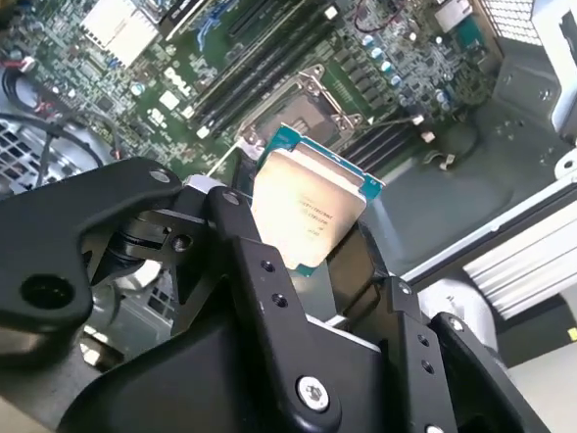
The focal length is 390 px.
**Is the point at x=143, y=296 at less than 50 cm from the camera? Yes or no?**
yes

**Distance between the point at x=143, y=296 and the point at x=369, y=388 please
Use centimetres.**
33.0 cm

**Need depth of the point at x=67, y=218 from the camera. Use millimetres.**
73 mm

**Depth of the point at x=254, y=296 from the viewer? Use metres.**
0.076 m

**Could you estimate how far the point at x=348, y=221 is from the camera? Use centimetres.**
14.7 cm

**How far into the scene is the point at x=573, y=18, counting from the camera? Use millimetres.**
192 mm

